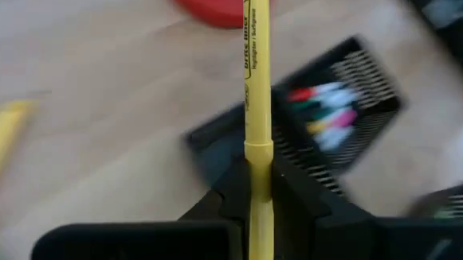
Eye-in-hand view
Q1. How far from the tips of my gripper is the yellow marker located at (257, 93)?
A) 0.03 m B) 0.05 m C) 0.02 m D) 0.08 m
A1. A

